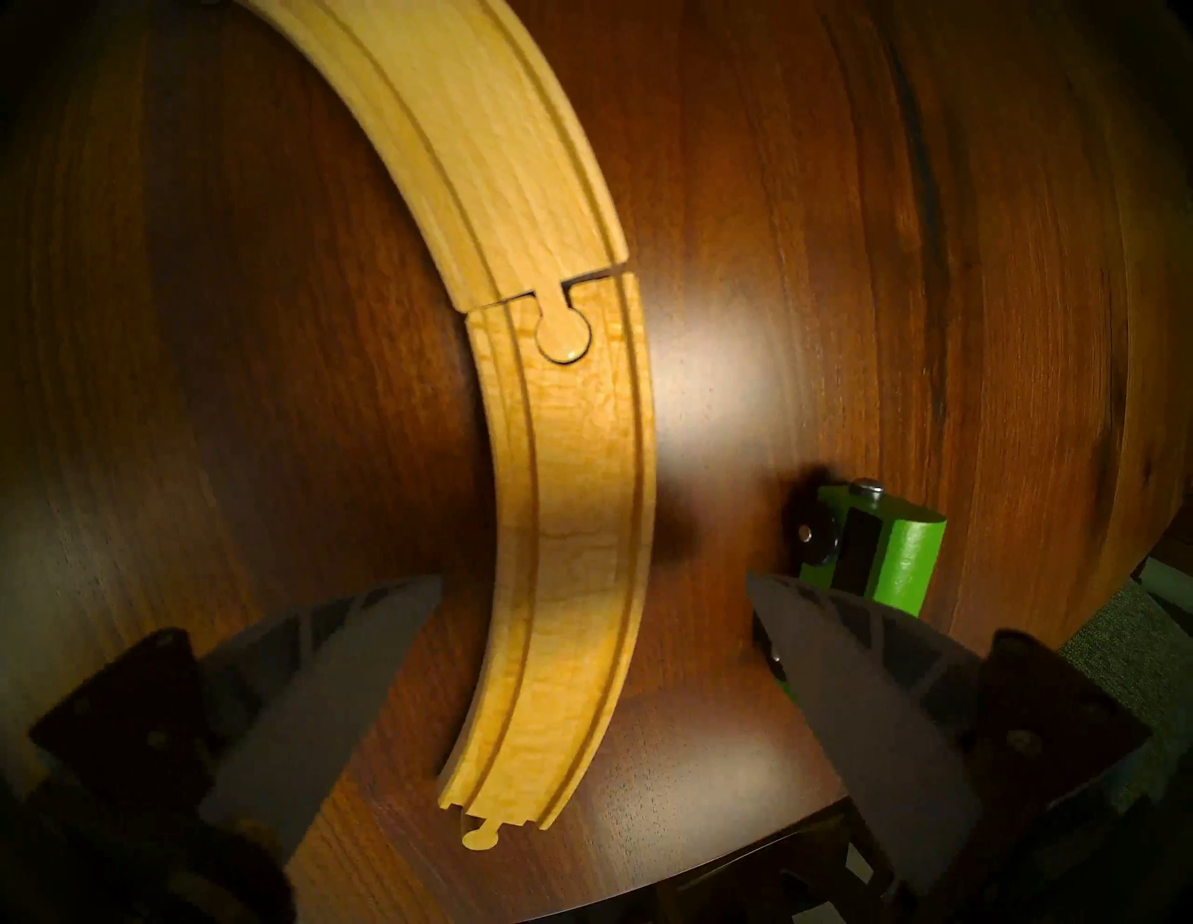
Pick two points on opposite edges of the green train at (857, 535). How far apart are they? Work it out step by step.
True span ≈ 4.1 cm
Endpoints: (792, 516), (936, 560)
Span in pixels = √((936 − 792)² + (560 − 516)²) = 151 px
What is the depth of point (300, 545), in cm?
10.8
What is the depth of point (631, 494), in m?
0.12
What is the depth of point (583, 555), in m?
0.11
